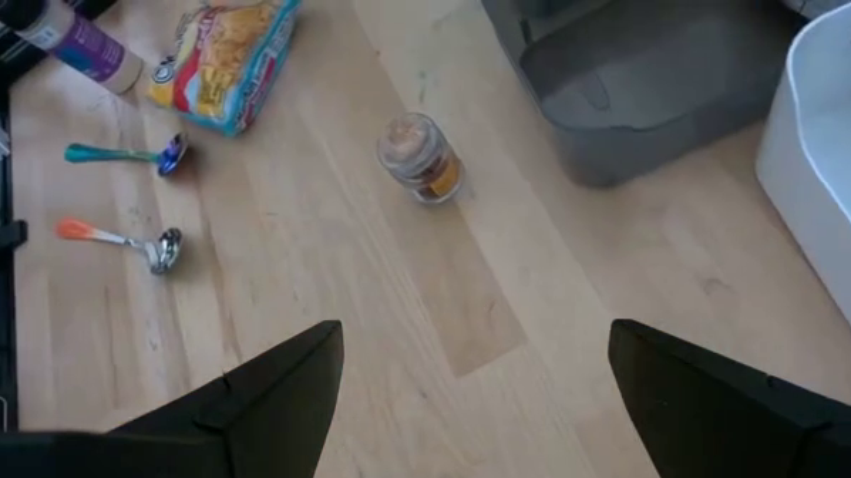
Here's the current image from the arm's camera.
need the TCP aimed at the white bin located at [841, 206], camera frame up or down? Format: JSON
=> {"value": "up"}
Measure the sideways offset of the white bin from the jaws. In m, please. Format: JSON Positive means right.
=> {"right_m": 0.150}
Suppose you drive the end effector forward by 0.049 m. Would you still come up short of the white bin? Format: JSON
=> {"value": true}
